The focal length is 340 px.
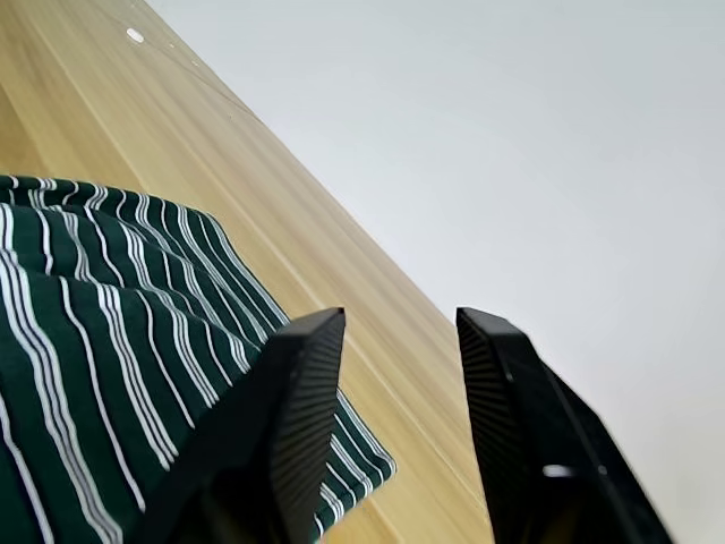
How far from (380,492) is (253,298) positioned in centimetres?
18.0

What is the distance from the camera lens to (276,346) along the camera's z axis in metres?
0.07

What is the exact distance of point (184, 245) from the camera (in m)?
0.27

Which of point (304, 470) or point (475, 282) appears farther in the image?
point (475, 282)

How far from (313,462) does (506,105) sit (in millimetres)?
681

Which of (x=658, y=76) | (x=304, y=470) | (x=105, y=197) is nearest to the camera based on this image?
(x=304, y=470)

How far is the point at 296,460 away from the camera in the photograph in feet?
0.21

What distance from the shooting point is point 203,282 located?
0.836 ft

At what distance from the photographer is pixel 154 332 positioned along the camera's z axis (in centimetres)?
17.8

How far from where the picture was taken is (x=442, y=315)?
683mm

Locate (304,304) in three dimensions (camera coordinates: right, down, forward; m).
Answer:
(-0.067, 0.013, 0.354)

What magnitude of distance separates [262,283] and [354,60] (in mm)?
568

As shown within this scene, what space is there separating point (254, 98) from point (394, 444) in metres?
0.76

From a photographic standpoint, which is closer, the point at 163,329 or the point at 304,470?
the point at 304,470

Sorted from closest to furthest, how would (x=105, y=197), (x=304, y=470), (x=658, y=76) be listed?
1. (x=304, y=470)
2. (x=105, y=197)
3. (x=658, y=76)

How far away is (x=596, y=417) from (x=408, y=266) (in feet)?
2.06

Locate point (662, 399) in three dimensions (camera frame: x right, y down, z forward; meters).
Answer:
(0.474, 0.174, 0.554)

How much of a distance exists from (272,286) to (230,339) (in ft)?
0.38

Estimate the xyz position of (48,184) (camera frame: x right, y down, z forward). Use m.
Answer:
(-0.187, -0.063, 0.199)

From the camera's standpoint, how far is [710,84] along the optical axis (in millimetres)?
494

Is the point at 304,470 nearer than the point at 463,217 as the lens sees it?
Yes

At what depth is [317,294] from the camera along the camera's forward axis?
1.284 ft

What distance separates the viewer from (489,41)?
1.952 feet
